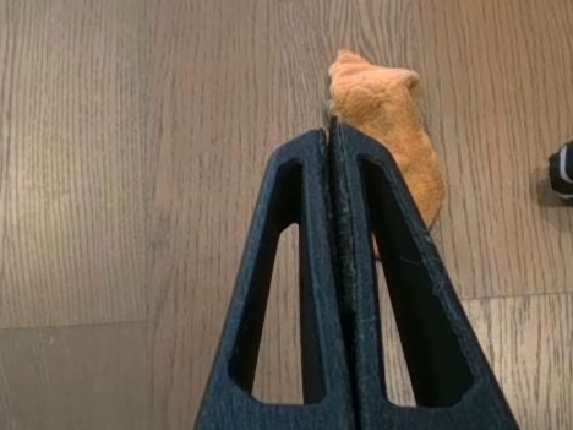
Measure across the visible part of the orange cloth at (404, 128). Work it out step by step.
Real size ≈ 14.9 cm
Edge pixels: (339, 50), (443, 175)
Size in pixels = sqrt((443 - 339)^2 + (175 - 50)^2) = 163 px
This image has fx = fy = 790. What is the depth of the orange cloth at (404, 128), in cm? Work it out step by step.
Depth = focal length * real size / size in pixels = 790 * 14.9 / 163 = 72.2 cm
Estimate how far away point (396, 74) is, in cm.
67.1
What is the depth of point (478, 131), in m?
0.706
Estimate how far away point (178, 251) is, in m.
0.681
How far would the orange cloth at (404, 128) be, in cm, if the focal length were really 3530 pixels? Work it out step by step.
Depth = focal length * real size / size in pixels = 3530 * 14.9 / 163 = 322.7 cm
